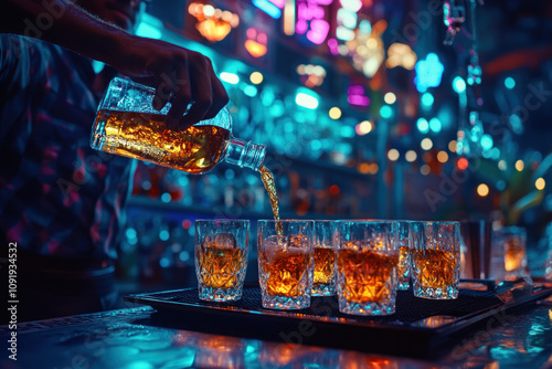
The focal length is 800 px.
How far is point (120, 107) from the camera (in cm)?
95.5
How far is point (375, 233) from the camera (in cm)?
87.1
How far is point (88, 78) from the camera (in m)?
1.260
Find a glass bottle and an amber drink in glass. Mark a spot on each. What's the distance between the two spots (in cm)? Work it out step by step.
Glass bottle: pixel (166, 144), depth ≈ 99.0 cm
Amber drink in glass: pixel (367, 266), depth ≈ 85.8 cm
Difference across the image ≈ 27.0 cm
Depth difference = 99.0 - 85.8 = 13.2 cm
Total distance = sqrt(difference across the image^2 + depth difference^2) = sqrt(27.0^2 + 13.2^2) = 30.1 cm
